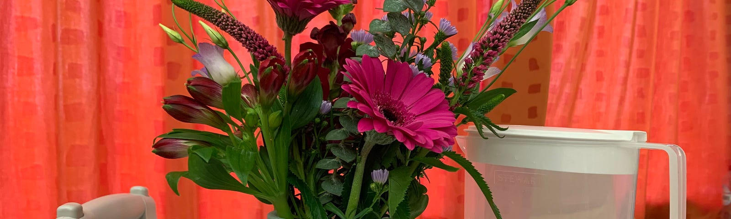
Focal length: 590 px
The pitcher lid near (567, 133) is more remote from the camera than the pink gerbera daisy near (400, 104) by 0.147 metres.
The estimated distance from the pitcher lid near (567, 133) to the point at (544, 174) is 0.050 metres.
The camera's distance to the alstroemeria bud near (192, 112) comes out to 0.419 metres.
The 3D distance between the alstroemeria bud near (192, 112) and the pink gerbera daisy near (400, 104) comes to 0.149 metres.
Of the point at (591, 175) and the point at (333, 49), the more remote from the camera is the point at (591, 175).
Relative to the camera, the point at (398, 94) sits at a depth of 0.421 metres.
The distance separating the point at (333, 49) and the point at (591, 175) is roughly 0.303 metres.
